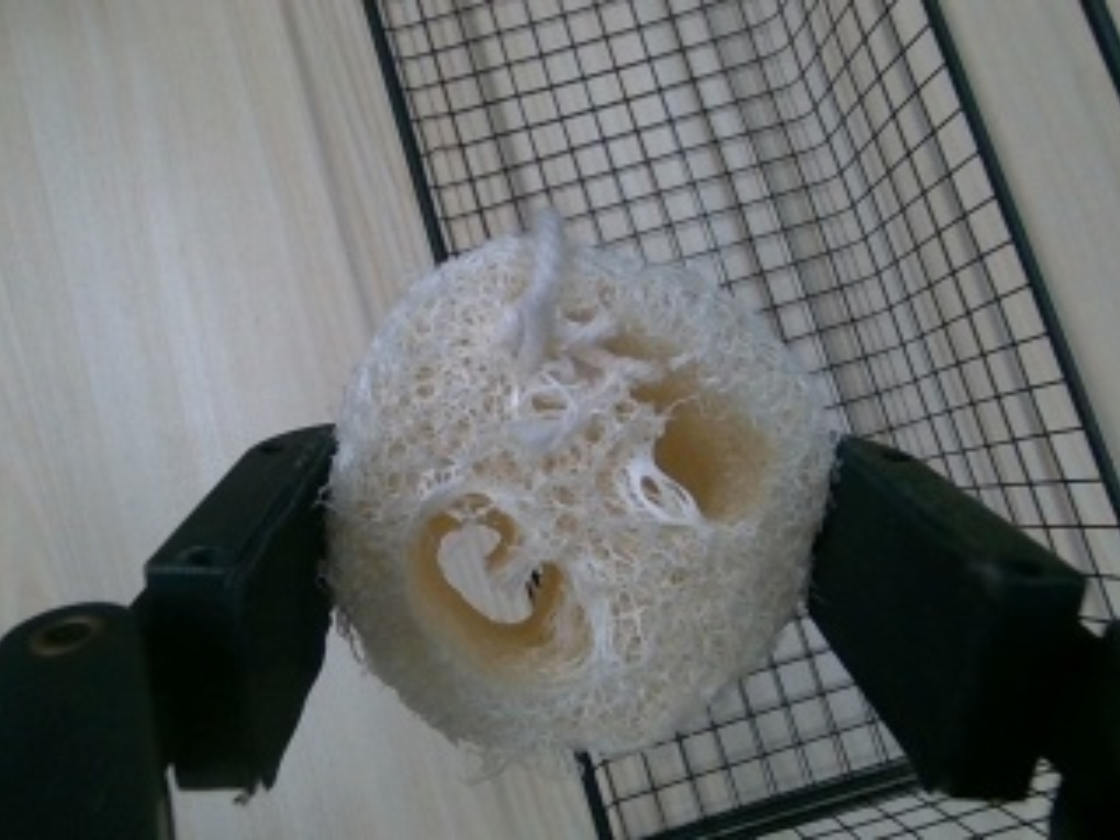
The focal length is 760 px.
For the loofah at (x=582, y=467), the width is 51 mm.
